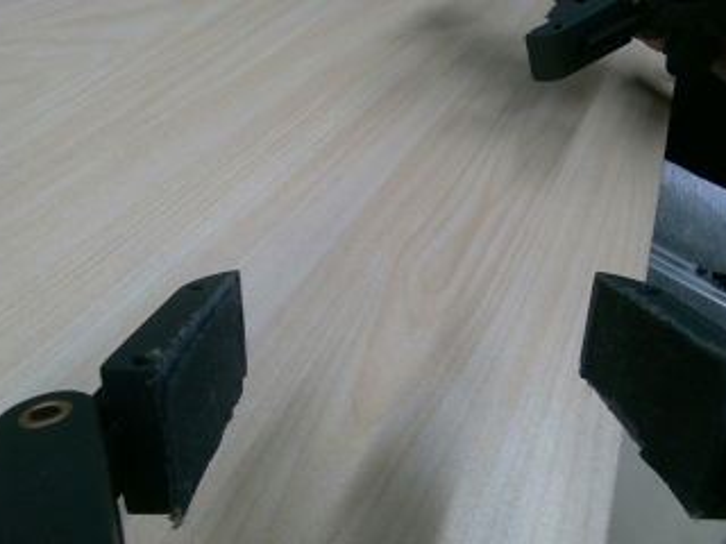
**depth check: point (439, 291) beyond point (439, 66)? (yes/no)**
No

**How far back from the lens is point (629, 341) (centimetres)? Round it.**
From the lens, point (629, 341) is about 8 cm away.

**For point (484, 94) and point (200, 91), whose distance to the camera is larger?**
Between point (200, 91) and point (484, 94), the one that lies farther from the camera is point (484, 94).

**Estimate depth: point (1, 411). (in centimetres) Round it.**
The distance from the camera to point (1, 411) is 11 cm.

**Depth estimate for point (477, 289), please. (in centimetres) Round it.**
The depth of point (477, 289) is 17 cm.

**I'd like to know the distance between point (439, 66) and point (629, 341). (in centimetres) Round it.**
Going straight from point (439, 66) to point (629, 341) covers 21 cm.

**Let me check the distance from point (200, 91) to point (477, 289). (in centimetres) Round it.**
The straight-line distance between point (200, 91) and point (477, 289) is 14 cm.

